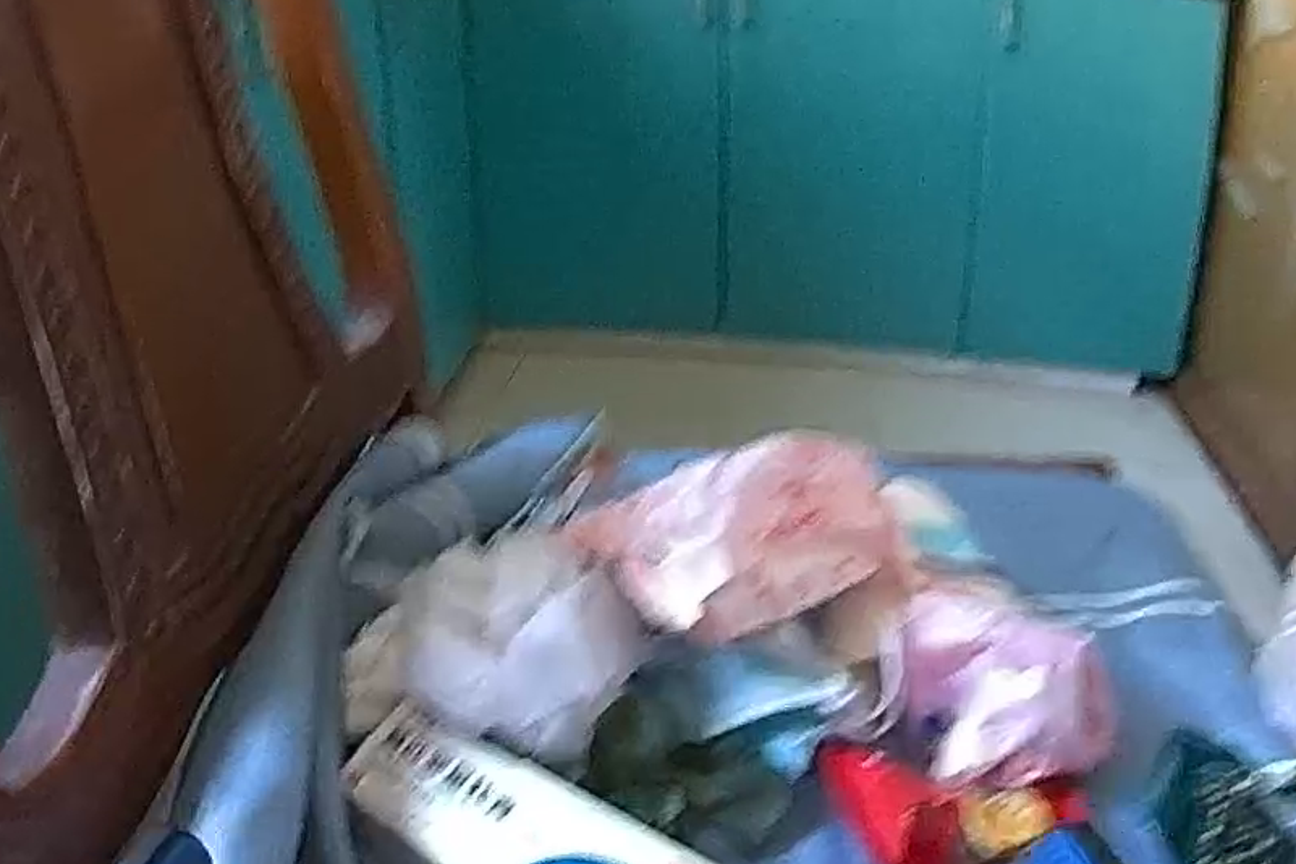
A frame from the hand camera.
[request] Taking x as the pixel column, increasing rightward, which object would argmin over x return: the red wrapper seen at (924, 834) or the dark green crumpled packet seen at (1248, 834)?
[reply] The red wrapper.
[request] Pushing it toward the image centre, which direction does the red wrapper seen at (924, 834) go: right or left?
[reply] Left.
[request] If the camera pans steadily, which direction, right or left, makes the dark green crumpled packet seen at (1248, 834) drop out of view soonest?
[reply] Left.
